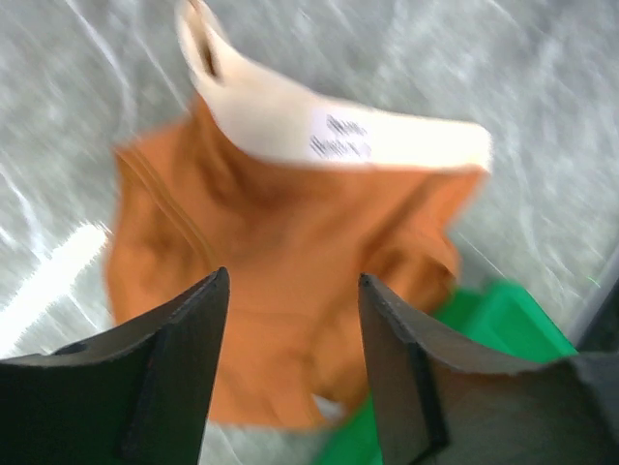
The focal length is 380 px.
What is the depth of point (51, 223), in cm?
20.1
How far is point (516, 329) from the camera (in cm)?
27.5
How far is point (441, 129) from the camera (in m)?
0.285
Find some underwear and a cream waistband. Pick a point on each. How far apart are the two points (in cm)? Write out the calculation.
Underwear: pixel (288, 186), depth ≈ 23.7 cm
Cream waistband: pixel (368, 138), depth ≈ 25.8 cm
Difference across the image ≈ 6.4 cm
Depth difference = 25.8 − 23.7 = 2.1 cm
Total distance = √(difference across the image² + depth difference²) = √(6.4² + 2.1²) = 6.7 cm
